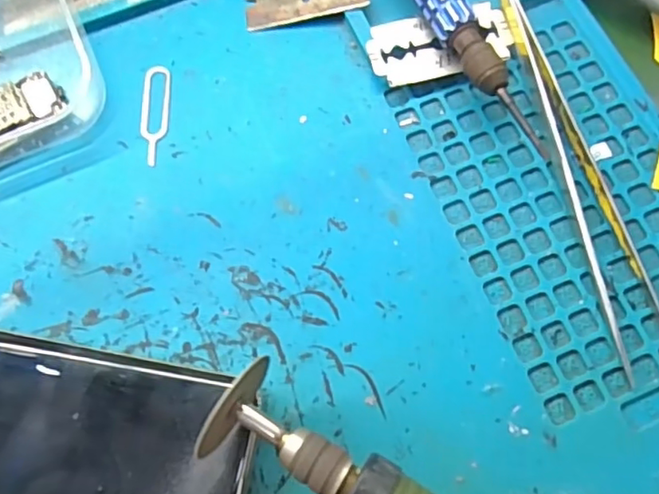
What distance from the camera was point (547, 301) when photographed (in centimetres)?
14.8

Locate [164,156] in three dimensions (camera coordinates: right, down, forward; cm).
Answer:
(-4.8, -2.6, 16.8)

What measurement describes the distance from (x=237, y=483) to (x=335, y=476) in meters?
0.030

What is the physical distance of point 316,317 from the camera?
0.495ft

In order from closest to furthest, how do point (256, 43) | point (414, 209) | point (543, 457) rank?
point (543, 457) < point (414, 209) < point (256, 43)

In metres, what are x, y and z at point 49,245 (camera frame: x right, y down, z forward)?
(-0.077, 0.000, 0.163)

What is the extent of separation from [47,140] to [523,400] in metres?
0.149

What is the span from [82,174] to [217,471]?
9.2 cm

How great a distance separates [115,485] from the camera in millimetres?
135

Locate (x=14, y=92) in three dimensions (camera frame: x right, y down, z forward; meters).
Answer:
(-0.091, -0.045, 0.169)

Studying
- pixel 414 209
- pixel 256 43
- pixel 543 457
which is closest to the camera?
pixel 543 457

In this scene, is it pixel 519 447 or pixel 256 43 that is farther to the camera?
pixel 256 43

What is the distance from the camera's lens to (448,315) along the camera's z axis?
14.9 cm

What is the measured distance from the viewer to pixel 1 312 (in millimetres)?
158

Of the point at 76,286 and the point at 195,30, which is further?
the point at 195,30

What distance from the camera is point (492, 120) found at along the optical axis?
0.164 meters

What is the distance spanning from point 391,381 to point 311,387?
0.79 inches

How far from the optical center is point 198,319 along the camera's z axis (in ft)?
0.502

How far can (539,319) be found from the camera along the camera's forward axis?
0.481ft

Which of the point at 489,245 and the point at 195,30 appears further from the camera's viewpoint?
the point at 195,30

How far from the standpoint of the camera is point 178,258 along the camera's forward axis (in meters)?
0.159

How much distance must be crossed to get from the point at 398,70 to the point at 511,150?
4.0 cm

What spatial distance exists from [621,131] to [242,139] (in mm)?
109
